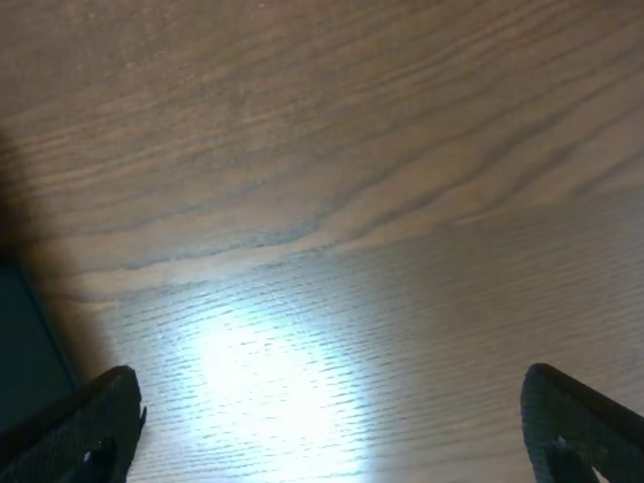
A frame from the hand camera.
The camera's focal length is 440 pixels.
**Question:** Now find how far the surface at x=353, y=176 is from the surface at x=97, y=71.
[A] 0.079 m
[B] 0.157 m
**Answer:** B

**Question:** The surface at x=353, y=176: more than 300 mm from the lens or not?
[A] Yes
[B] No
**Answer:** B

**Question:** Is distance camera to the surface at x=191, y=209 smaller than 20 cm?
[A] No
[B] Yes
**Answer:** A

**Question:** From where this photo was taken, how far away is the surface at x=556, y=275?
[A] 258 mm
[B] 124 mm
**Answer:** A

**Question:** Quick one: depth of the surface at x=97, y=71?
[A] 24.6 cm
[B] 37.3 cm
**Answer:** A

